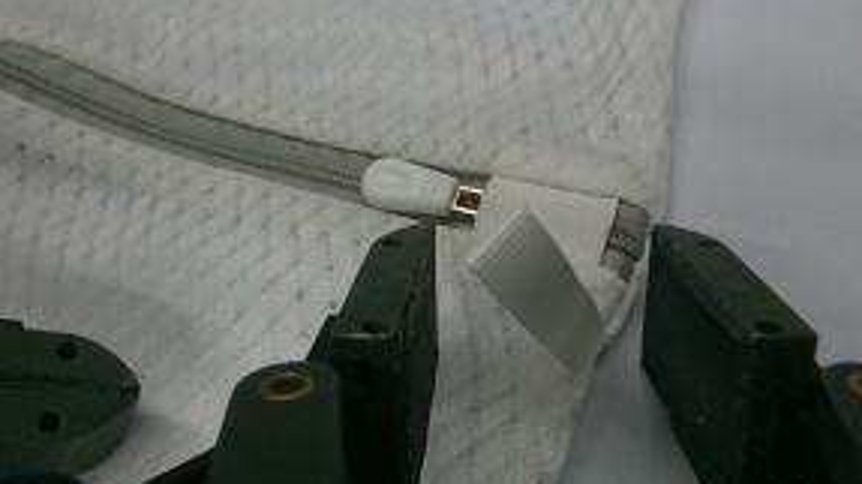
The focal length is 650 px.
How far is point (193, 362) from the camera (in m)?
0.122
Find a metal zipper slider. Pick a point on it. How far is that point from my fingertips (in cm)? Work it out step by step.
Where the fingertips would meet: at (539, 284), depth: about 11.2 cm
Metal zipper slider: at (406, 187), depth: about 12.1 cm
Ahead = object depth - fingertip depth = 12.1 - 11.2 = 0.9 cm
Right of the fingertips: about -2.4 cm
Down from the fingertips: about -1.7 cm
Total distance = sqrt(ahead^2 + right^2 + down^2) = sqrt(0.9^2 + (-2.4)^2 + (-1.7)^2) = 3.1 cm
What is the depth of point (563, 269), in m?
0.088
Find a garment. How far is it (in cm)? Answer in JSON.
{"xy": [424, 16], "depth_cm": 15.8}
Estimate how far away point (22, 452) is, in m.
0.103
